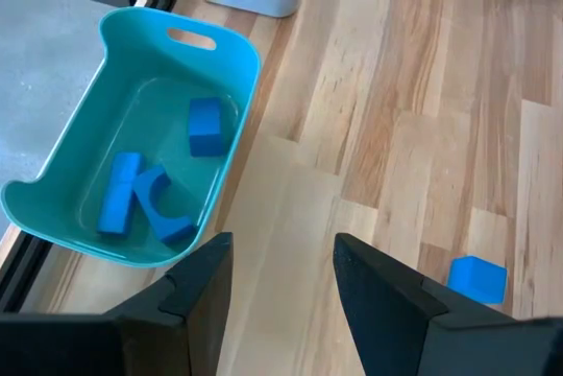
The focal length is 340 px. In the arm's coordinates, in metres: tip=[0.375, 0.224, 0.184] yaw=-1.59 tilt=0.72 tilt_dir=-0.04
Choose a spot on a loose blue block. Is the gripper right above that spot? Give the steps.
Loose blue block: at (475, 279)
Spot straight below the gripper: (268, 295)
Gap right in the picture ≈ 0.168 m
Gap up in the picture ≈ 0.009 m
Picture right, in the arm's axes = (cos(yaw), sin(yaw)) = (cos(-1.59), sin(-1.59)) = (-0.019, -1.000)
Picture up, in the arm's axes = (-sin(yaw), cos(yaw)) = (1.000, -0.019)
Move = gap right × picture right + gap up × picture up = 0.168 × (-0.019, -1.000) + 0.009 × (1.000, -0.019) = (0.006, -0.168) m
Goal = tip + move = (0.375, 0.224) + (0.006, -0.168) = (0.381, 0.056) m
Distance to move = √(0.006² + (-0.168)²) = 0.168 m
Lined up (within 0.02 m)? 0.168 ≥ 0.02, so no
